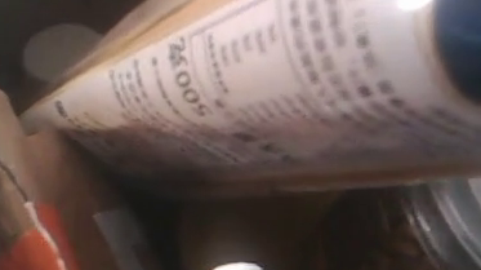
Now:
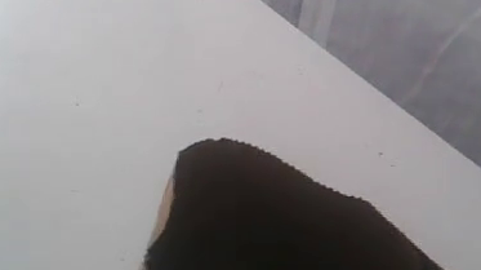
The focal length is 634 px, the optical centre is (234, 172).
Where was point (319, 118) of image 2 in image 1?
out of view
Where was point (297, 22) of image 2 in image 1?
out of view
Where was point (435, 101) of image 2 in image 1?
out of view
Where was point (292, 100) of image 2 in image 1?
out of view
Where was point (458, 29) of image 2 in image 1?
out of view
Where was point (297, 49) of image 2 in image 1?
out of view
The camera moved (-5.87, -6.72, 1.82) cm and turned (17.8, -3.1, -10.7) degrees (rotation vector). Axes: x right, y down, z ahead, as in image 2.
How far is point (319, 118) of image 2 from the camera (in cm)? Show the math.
Same point in image 1: out of view, so can't triangulate
Depth ≈ 67.3 cm
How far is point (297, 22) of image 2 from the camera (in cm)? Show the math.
Same point in image 1: out of view, so can't triangulate
Depth ≈ 94.2 cm
